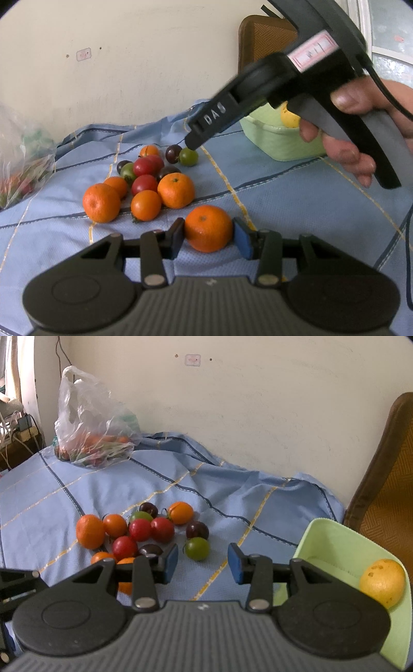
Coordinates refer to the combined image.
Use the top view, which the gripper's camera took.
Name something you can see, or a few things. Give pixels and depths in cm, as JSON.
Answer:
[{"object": "blue cloth", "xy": [297, 206], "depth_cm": 17.6}, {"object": "orange mandarin", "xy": [208, 228], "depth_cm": 12.8}]

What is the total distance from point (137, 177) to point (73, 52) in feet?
1.07

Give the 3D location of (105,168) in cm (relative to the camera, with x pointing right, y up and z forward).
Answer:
(-16.6, 1.4, 26.9)

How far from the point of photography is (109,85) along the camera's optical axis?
32.9cm

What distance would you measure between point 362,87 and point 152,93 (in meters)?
0.39

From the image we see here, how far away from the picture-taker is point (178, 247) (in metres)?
0.11

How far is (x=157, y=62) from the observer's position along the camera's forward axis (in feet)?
1.12

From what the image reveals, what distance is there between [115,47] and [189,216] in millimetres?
375

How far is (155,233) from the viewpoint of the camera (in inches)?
3.97

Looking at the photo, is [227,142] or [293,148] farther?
[227,142]

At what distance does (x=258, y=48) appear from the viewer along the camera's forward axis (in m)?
0.37

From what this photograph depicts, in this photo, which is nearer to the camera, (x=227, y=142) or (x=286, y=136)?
(x=286, y=136)

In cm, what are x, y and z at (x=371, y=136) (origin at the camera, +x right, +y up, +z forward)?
(10.5, 2.7, 9.1)

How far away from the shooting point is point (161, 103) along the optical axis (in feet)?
1.30

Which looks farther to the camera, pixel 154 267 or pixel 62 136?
pixel 62 136

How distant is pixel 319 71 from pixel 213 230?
12.2 cm

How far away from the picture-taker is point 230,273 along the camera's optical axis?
128mm

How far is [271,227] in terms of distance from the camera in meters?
0.16
